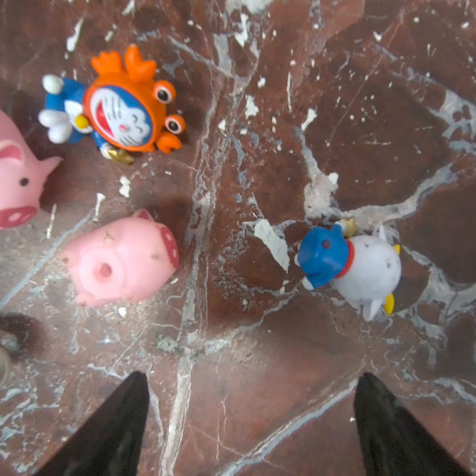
Scanning the photo from right to left, which object comes up first: the orange-hooded figurine seen at column 127, row 111 or the white-headed figurine seen at column 354, row 267? Answer: The white-headed figurine
If you cut the picture in two and binned the half without the orange-hooded figurine seen at column 127, row 111, which half, left or right, did you bin? Answer: Right
Should the camera swing left or right to carry the white-headed figurine seen at column 354, row 267 away from the centre of the view? Answer: Left
